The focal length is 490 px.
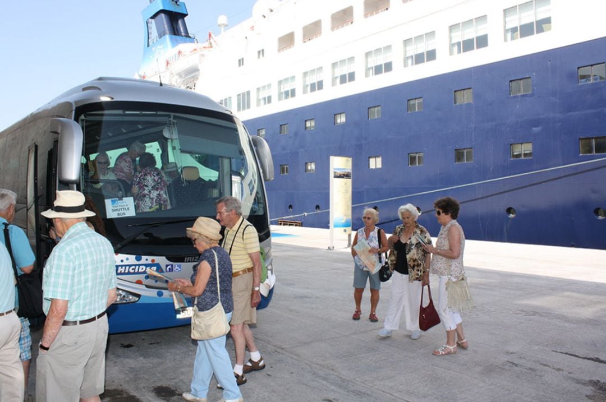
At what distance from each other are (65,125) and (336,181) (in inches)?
414

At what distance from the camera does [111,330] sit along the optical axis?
473 centimetres

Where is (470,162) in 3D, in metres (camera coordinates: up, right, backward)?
(1.23, 5.34, -15.73)

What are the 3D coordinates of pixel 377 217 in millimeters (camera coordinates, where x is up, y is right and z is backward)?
(-219, 969, -6430)

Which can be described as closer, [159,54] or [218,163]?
[218,163]

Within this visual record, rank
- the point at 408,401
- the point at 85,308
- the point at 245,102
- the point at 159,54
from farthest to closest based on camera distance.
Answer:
the point at 159,54, the point at 245,102, the point at 408,401, the point at 85,308

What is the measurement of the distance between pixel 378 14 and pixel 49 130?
53.0 ft

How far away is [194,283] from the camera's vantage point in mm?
3678

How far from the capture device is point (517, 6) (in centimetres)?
1498

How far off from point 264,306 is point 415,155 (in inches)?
506

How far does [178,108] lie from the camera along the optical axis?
5711 mm

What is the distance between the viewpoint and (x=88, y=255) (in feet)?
9.57

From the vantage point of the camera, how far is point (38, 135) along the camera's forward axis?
570 cm

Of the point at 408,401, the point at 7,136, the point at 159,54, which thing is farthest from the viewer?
the point at 159,54

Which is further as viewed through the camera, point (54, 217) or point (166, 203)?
point (166, 203)

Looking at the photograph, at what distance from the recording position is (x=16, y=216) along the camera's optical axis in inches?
244

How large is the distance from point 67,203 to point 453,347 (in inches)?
157

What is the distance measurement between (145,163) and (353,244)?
2865mm

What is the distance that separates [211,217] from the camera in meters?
5.41

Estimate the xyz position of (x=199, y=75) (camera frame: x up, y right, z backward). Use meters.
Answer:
(7.57, -6.24, -29.72)

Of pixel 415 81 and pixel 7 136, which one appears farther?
pixel 415 81

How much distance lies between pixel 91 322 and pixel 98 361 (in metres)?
0.32

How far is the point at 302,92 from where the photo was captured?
2238cm
